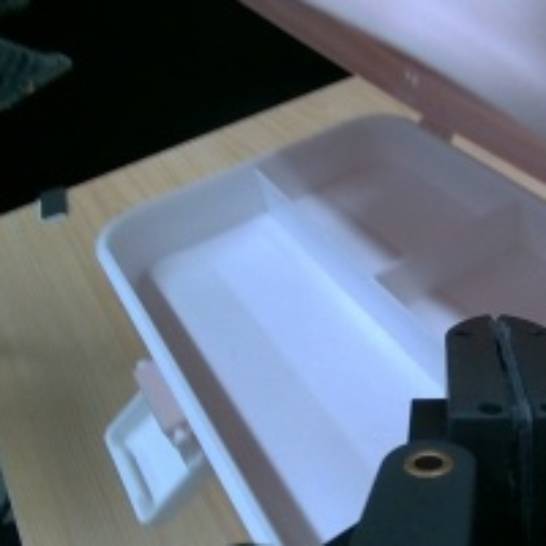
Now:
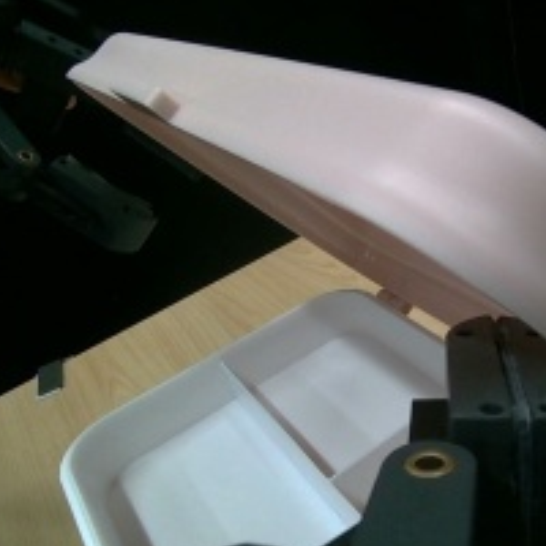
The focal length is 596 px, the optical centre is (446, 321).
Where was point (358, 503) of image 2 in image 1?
[396, 305]
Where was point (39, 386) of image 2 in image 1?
[42, 210]
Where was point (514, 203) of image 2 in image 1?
moved
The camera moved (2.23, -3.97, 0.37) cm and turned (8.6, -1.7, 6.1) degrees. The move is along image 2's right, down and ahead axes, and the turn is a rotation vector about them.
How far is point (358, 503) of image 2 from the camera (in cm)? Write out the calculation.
Match in image 1: (396, 305)
Lens distortion: small
With the camera's turn undone = (396, 305) rotated by (-8.6, 1.7, -6.1) degrees = (417, 399)
Shift in y = 399 − 503 = -104 px
Pixels from centre = 399 − 321 = 78 px
Depth = (focal length × move down − pixels from centre × move ahead) / shift = (596 × (-3.97) − 78 × 0.37) / (-104) = (-2366.12 − 28.86) / (-104) = -2394.98 / (-104) = 23.0 cm
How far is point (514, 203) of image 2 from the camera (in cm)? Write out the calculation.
Match in image 1: it moved, so can't triangulate
Depth ≈ 7.8 cm
